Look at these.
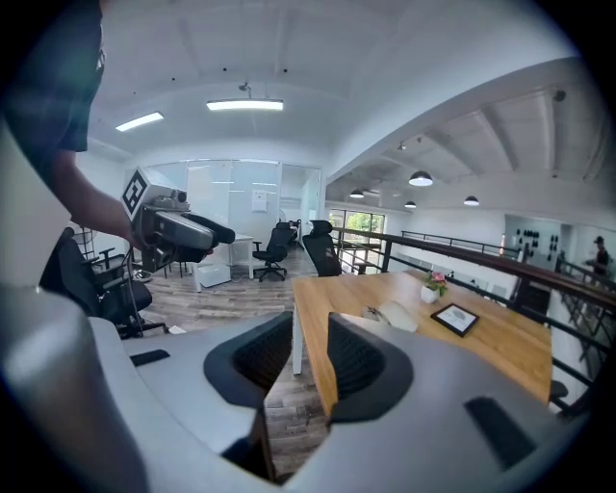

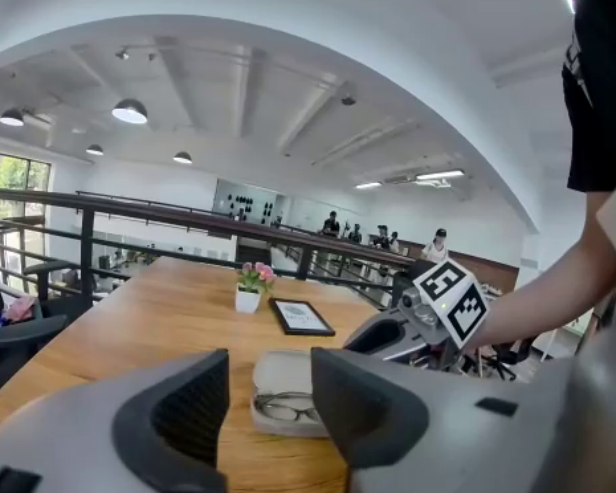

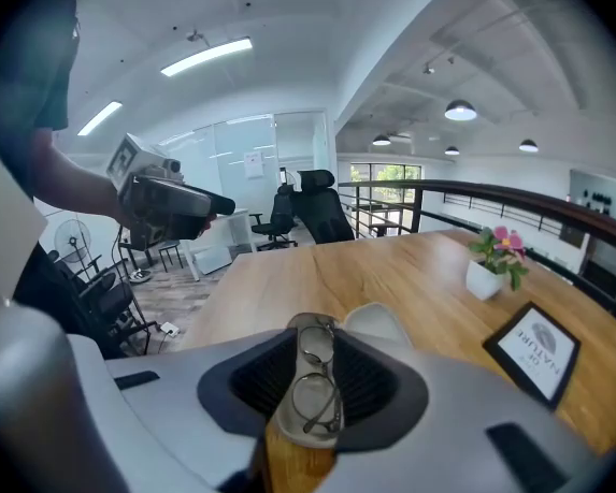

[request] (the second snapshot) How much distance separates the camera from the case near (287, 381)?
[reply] about 0.29 m
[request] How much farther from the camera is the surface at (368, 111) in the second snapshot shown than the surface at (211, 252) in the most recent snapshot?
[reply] 1.31 m
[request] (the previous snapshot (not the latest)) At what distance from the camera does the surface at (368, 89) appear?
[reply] about 1.30 m
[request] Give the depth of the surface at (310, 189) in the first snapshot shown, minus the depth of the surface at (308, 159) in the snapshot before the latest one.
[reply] -2.11 m
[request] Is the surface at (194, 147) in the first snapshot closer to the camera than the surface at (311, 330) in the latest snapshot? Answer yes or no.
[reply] no
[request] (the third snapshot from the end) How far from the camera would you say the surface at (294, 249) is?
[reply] about 5.05 m
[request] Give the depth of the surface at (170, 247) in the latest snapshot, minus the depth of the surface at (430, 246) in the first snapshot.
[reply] 1.21 m
